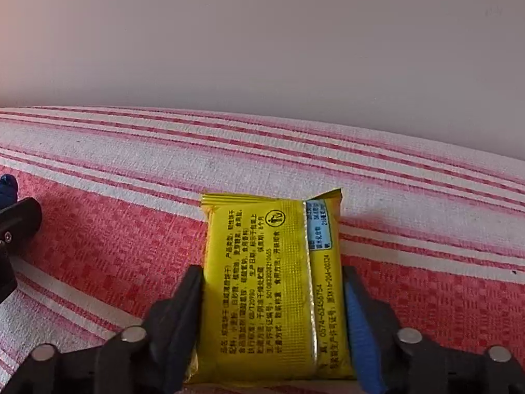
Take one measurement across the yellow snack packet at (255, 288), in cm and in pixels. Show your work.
Real size ≈ 4.7 cm
Edges: (203, 291), (342, 285)
Size in the image = sqrt((342 - 203)^2 + (291 - 285)^2) = 139 px
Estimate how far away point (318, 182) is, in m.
0.151
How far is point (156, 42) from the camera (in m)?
0.180
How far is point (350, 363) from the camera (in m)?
0.088
